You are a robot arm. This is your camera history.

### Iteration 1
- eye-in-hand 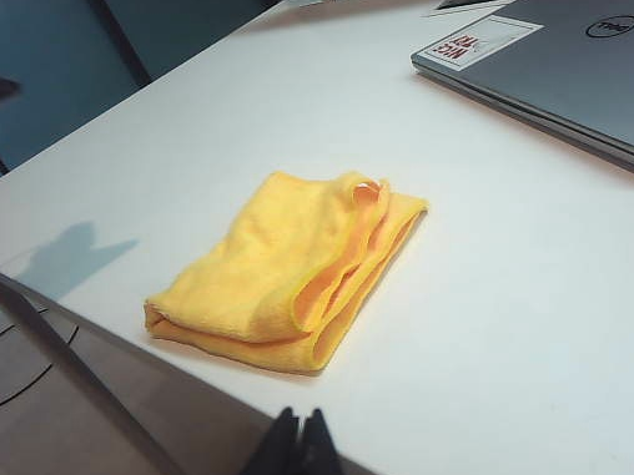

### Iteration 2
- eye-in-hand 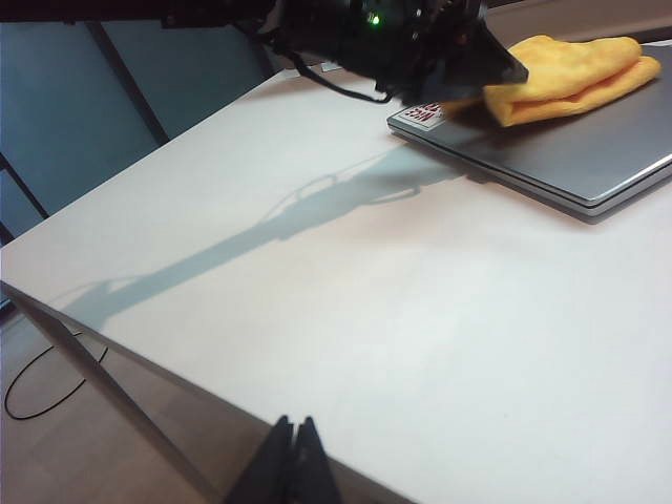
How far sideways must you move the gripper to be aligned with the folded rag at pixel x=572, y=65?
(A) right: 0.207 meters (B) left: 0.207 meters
A
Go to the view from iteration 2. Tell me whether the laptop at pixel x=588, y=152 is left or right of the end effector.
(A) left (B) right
B
